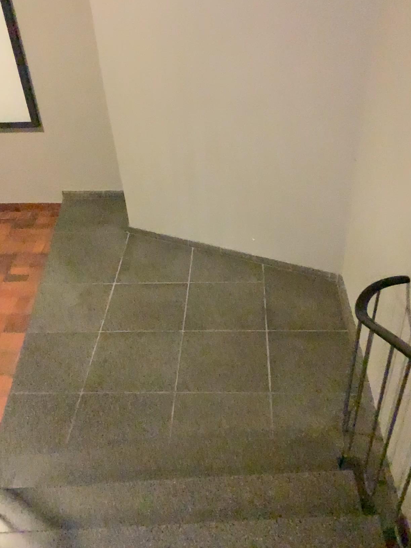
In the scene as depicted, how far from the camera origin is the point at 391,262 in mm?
2610

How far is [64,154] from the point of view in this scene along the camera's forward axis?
502cm

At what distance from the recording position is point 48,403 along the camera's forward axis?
10.6 ft

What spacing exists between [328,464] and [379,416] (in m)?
0.41

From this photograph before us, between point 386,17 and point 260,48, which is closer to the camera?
point 386,17

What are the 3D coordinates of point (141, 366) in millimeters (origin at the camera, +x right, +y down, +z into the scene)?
(-409, 594, 3454)

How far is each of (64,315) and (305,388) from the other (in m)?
1.79

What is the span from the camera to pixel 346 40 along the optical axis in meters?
3.07

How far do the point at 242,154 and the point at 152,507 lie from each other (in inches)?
96.0

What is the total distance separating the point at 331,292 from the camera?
3.91 metres

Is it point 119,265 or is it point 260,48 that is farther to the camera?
point 119,265

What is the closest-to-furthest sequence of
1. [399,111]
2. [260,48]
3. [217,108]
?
[399,111], [260,48], [217,108]

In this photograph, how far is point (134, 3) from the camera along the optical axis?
351 centimetres

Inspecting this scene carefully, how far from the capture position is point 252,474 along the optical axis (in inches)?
98.6

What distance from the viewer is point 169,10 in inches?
136

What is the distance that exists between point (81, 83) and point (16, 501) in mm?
3476

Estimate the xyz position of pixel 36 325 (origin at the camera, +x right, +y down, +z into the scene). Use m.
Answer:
(-1.19, 0.36, 3.79)

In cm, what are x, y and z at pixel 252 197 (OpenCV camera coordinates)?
(35, -57, 397)

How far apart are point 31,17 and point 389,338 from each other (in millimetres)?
3793

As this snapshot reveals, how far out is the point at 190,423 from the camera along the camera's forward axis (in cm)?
302

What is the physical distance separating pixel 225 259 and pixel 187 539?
8.39 feet

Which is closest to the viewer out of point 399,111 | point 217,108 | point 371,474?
point 399,111

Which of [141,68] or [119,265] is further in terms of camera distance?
[119,265]
